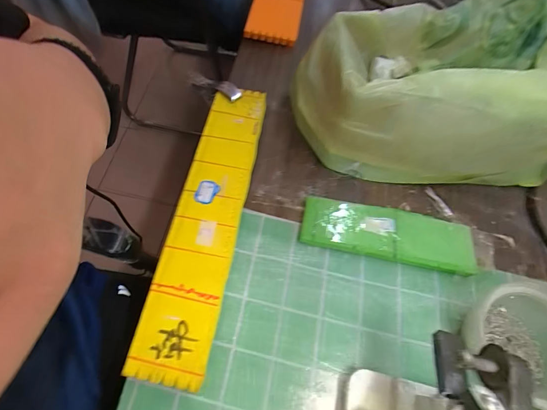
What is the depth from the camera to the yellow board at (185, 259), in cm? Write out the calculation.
Edge pixels: (248, 89), (172, 387)
Actual size across the line of sight ≈ 34.2 cm
Size in pixels = √((248 - 172)² + (387 - 89)²) = 308 px
Focal length ≈ 300 px
Depth = focal length · actual size / size in pixels = 300 · 34.2 / 308 = 33.3 cm
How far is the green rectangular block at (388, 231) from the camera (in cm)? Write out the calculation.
Edge pixels: (301, 218), (475, 253)
Actual size across the line of sight ≈ 19.3 cm
Size in pixels = √((475 - 301)² + (253 - 218)²) = 177 px
Depth = focal length · actual size / size in pixels = 300 · 19.3 / 177 = 32.7 cm
